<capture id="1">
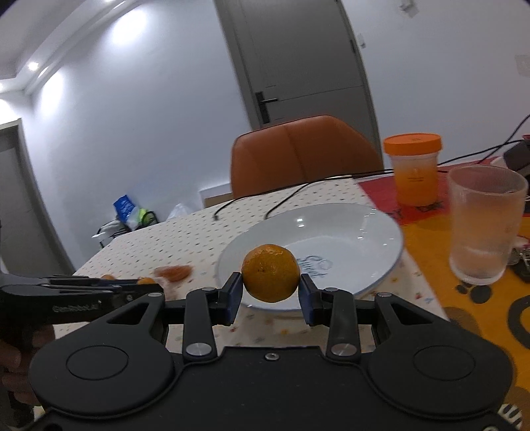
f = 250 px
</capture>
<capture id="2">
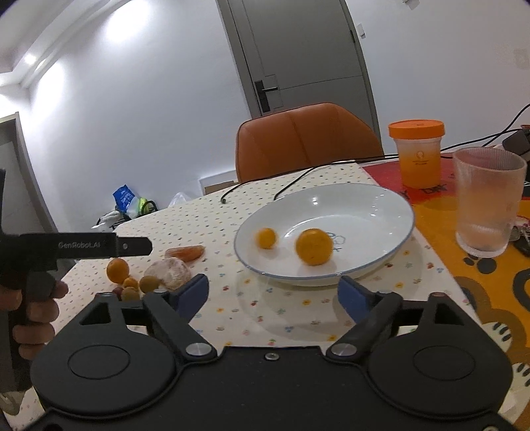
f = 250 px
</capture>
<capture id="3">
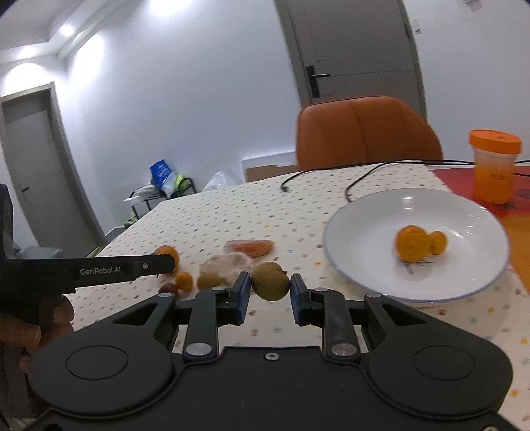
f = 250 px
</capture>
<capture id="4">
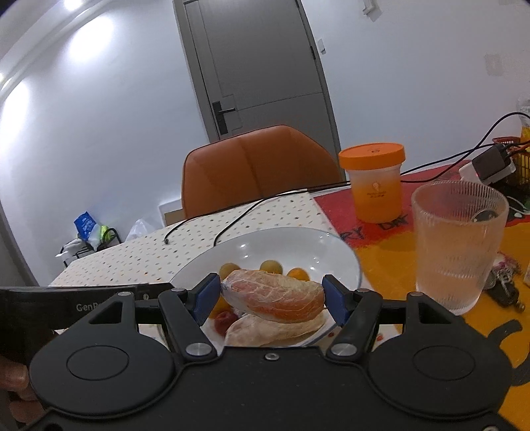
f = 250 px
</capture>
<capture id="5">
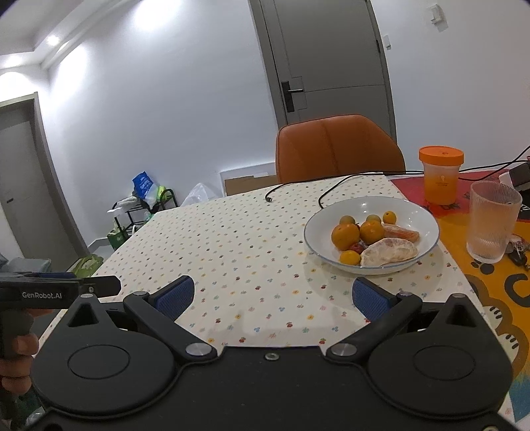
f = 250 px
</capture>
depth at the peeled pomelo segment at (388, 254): 0.31 metres.
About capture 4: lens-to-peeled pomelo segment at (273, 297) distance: 0.11 metres.
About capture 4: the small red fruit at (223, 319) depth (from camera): 0.21 metres.
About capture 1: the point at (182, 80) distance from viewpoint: 1.55 metres.
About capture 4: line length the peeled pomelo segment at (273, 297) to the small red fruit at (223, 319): 0.12 metres.
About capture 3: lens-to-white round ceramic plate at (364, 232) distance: 0.29 metres.
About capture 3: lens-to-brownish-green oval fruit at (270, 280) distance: 0.13 metres.
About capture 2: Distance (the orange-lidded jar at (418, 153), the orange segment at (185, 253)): 0.39 metres.
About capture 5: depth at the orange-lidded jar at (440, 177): 0.40 metres.
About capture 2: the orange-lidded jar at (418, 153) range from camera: 0.34 metres.
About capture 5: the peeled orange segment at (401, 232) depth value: 0.33 metres.
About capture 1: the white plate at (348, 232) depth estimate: 0.31 metres.
